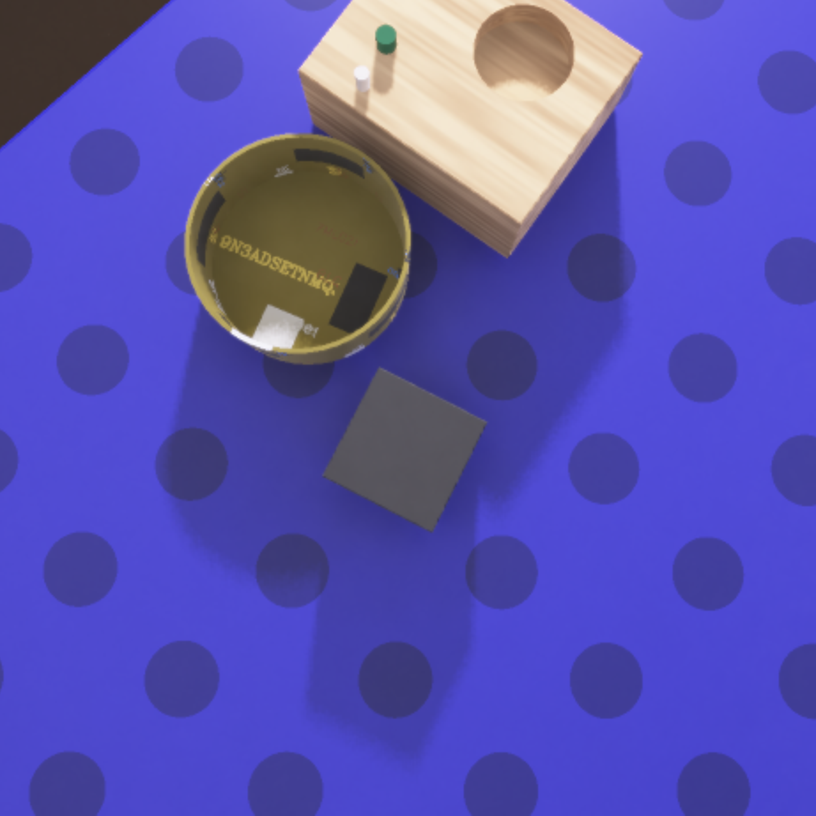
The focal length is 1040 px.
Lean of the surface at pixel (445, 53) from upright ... 90°
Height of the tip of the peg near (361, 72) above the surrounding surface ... 9 mm
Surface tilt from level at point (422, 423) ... 0°
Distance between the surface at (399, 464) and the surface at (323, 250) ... 80 mm
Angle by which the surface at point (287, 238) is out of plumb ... 90°
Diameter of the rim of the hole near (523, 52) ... 30 mm
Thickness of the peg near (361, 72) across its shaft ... 4 mm
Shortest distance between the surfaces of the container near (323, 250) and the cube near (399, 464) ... 11 mm
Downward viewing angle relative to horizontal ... 86°
